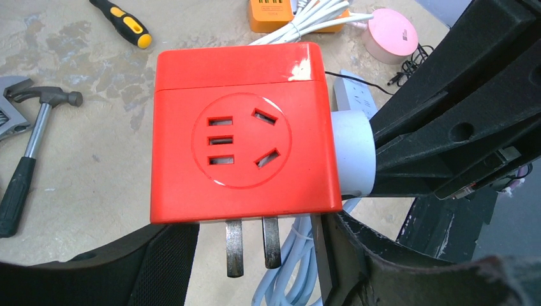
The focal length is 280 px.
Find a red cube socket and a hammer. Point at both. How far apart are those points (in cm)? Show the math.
Red cube socket: at (245, 159), depth ≈ 8.2 cm
Hammer: at (53, 97), depth ≈ 30.7 cm
Gap across the image ≈ 25.1 cm
Depth gap = 30.7 − 8.2 = 22.5 cm
Total distance = √(gap across the image² + depth gap²) = √(25.1² + 22.5²) = 33.7 cm
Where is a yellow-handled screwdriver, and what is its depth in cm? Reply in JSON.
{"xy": [128, 25], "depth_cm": 34.5}
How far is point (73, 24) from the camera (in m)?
0.36
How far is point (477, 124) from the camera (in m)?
0.11
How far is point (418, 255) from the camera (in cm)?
7.5
